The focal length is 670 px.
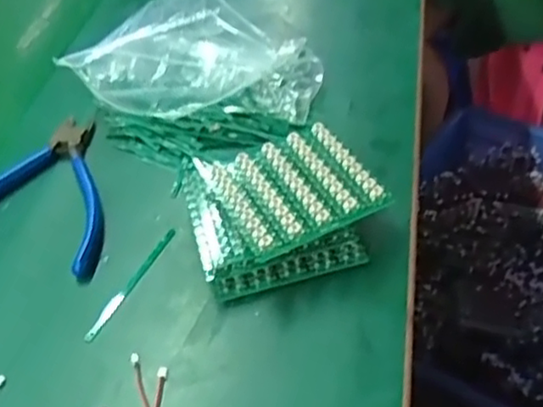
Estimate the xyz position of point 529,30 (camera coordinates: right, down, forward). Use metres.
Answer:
(0.426, -0.285, 1.087)

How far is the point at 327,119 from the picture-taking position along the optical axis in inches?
18.72

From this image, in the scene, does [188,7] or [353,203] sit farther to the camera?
[188,7]

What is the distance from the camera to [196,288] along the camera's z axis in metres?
0.389

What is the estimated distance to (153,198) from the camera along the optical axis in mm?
450

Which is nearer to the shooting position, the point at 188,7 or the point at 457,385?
the point at 188,7

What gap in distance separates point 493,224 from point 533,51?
1.454 ft

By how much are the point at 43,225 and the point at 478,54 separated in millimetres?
946

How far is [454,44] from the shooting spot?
44.39 inches

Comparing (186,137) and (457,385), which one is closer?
(186,137)

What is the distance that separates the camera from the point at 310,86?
50.5 centimetres

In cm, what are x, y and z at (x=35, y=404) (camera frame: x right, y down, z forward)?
(-12.1, 10.3, 34.8)

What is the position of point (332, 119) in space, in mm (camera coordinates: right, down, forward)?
(43, -60, 475)

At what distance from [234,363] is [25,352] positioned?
11.6cm

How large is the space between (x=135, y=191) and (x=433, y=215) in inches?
20.60

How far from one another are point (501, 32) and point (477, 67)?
141mm

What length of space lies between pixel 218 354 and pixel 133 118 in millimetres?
205

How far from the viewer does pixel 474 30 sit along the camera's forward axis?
1090 mm

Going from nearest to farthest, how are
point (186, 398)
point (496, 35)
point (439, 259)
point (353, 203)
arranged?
point (186, 398), point (353, 203), point (439, 259), point (496, 35)

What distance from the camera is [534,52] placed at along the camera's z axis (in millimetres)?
1166

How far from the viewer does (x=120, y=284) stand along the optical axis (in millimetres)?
397

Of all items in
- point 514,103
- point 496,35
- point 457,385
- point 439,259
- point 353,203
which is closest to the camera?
point 353,203

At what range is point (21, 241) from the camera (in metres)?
0.431
